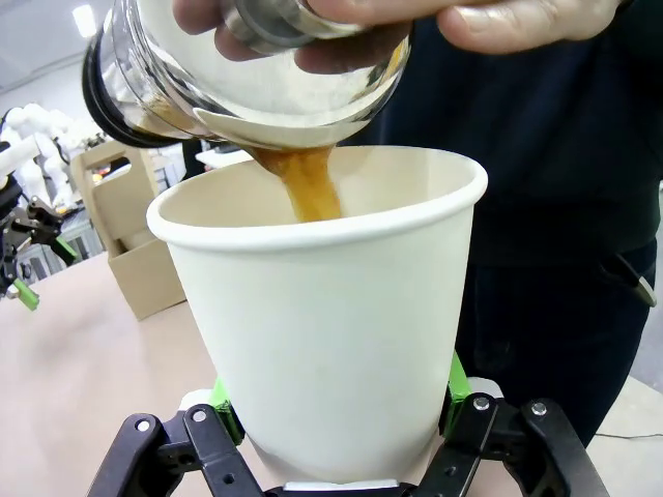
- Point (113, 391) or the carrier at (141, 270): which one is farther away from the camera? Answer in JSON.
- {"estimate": "carrier at (141, 270)"}
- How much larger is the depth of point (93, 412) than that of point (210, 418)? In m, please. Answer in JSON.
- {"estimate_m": 0.197}
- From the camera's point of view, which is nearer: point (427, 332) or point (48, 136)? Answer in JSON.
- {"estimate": "point (427, 332)"}
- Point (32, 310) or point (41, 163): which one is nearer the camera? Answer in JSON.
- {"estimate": "point (32, 310)"}
